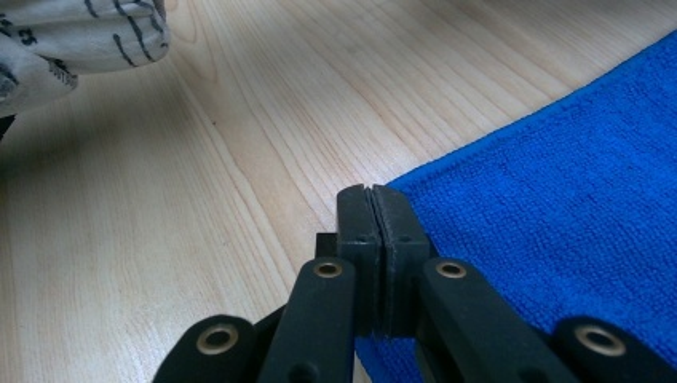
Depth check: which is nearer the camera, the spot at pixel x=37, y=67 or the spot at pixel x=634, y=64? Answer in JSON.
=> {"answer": "spot at pixel x=37, y=67"}
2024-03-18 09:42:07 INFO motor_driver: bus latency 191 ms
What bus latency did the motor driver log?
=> 191 ms
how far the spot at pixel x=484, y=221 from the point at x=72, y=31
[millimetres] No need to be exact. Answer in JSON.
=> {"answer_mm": 164}
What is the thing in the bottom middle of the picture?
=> A black gripper, closed
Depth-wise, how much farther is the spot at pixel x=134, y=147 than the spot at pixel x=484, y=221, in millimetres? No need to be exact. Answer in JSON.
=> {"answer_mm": 60}
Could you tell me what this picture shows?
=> A closed black gripper points over a light wood surface, with a blue cloth on the right and a white fabric item with dark markings at the upper left.
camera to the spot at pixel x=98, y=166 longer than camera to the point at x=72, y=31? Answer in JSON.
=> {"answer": true}
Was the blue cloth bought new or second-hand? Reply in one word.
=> Unknown
